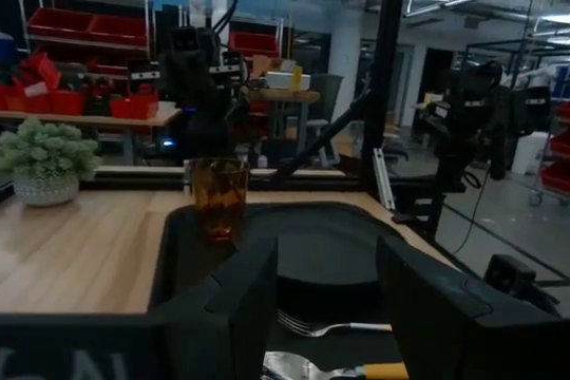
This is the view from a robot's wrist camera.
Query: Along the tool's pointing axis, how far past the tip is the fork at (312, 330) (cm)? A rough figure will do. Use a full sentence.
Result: Along the gripper's pointing direction, the fork at (312, 330) lies ahead of the fingertips by 19 cm.
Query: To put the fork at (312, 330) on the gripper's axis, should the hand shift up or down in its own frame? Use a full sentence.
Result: In the end effector's frame, pointing straight at the fork at (312, 330) requires the gripper to move down.
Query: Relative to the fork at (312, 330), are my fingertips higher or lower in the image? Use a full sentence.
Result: In the image, the fingertips appear higher than the fork at (312, 330).
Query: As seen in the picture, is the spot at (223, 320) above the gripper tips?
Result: No.
